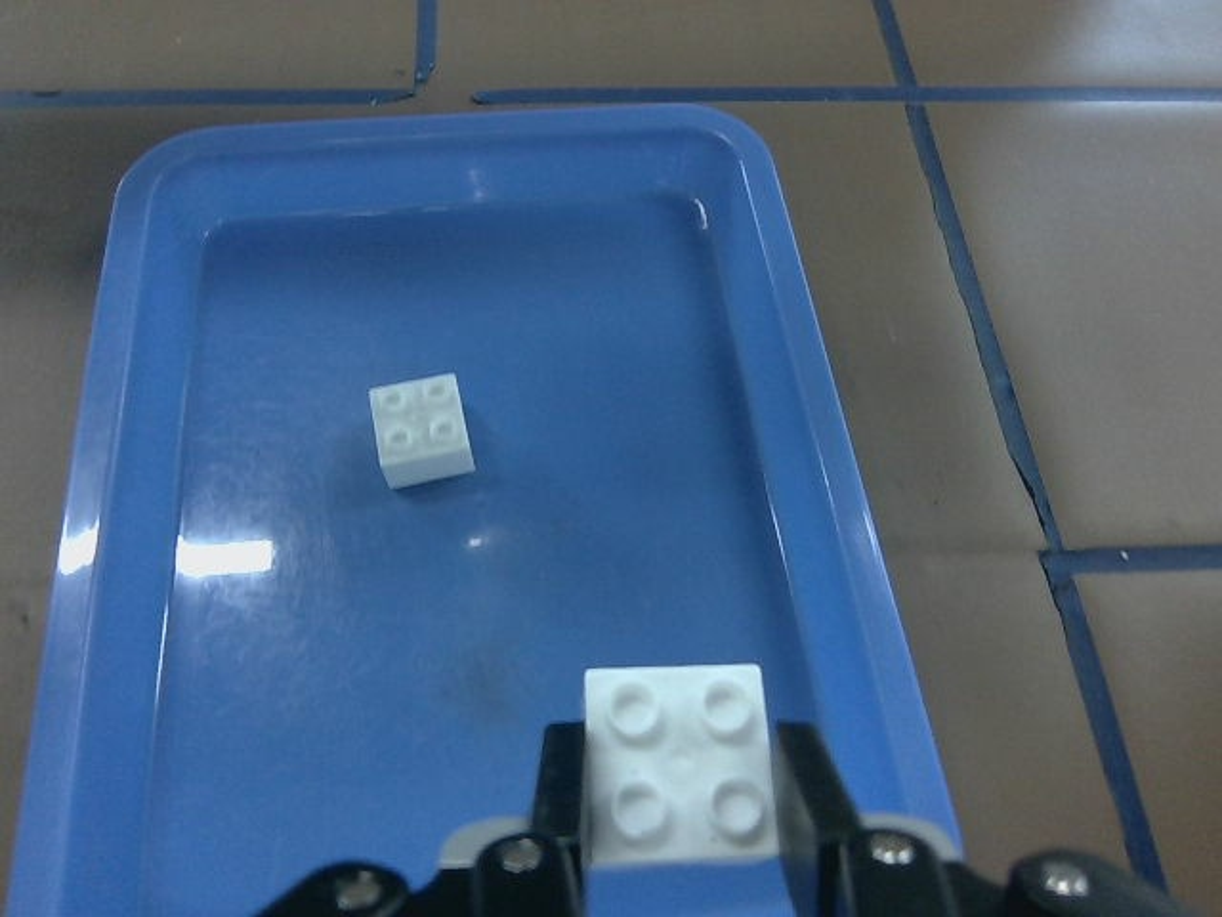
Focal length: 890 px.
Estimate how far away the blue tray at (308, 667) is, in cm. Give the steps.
Physical size ≈ 26.0 cm
Opposite edges: (64, 539), (850, 452)
Apparent size = sqrt((850 - 64)^2 + (539 - 452)^2) = 791 px
Distance from the camera = focal length * physical size / apparent size = 890 * 26.0 / 791 = 29.3 cm
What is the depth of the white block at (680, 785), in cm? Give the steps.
Physical size ≈ 3.2 cm
Opposite edges: (677, 666), (683, 861)
Apparent size = sqrt((683 - 677)^2 + (861 - 666)^2) = 195 px
Distance from the camera = focal length * physical size / apparent size = 890 * 3.2 / 195 = 14.6 cm
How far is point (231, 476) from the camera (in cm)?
33.0
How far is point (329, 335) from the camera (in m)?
0.361
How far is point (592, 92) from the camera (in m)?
0.435
